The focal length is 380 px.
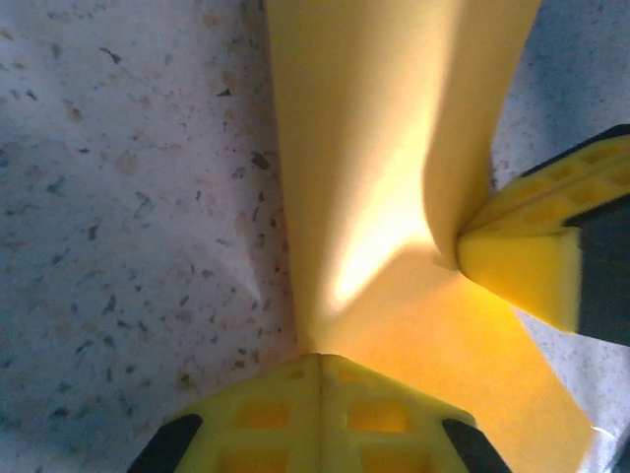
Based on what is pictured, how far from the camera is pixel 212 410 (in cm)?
6.6

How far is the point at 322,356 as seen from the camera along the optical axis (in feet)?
0.29

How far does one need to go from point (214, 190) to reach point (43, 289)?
3.6cm

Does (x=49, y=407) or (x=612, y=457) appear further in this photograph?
(x=612, y=457)

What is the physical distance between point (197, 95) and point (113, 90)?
16 millimetres

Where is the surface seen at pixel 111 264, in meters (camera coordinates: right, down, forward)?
(-0.039, 0.005, 0.073)

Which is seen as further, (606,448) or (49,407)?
(606,448)

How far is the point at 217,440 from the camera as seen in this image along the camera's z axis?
5.8 cm

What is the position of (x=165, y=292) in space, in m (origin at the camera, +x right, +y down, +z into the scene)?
(-0.031, 0.012, 0.079)

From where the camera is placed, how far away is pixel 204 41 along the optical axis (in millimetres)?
77

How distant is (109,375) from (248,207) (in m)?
0.04

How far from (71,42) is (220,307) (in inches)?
2.27

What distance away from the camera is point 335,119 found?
0.306 feet

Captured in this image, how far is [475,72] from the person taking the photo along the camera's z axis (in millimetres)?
124

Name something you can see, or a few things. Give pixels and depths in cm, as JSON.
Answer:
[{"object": "paper", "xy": [394, 149], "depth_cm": 10.5}]

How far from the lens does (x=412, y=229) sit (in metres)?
0.12

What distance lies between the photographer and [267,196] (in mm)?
90

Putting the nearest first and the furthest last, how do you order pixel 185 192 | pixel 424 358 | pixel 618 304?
pixel 185 192
pixel 618 304
pixel 424 358
